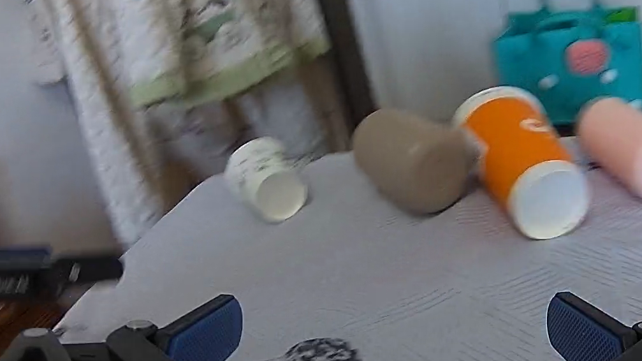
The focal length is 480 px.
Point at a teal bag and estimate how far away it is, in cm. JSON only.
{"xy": [572, 58], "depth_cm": 79.9}
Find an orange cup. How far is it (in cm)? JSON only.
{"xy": [526, 168], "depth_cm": 31.6}
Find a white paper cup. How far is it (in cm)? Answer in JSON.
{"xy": [261, 176], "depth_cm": 43.7}
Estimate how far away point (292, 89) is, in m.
1.174
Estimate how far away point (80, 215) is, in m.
1.343
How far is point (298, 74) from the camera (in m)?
1.177
